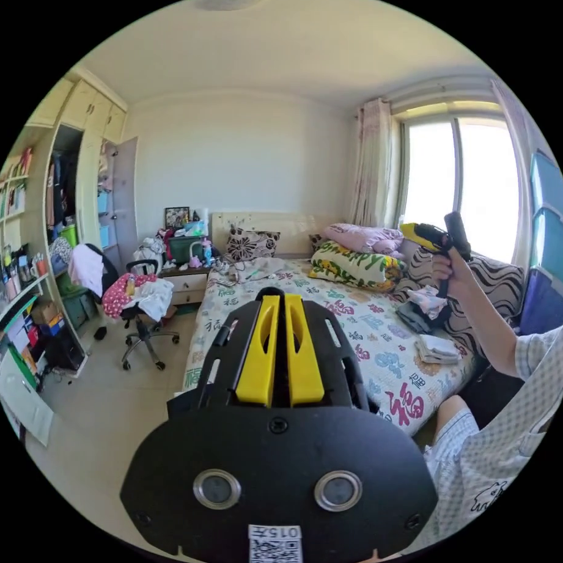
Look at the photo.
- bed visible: true
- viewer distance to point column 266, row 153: 7 ft
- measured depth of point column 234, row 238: 7 ft
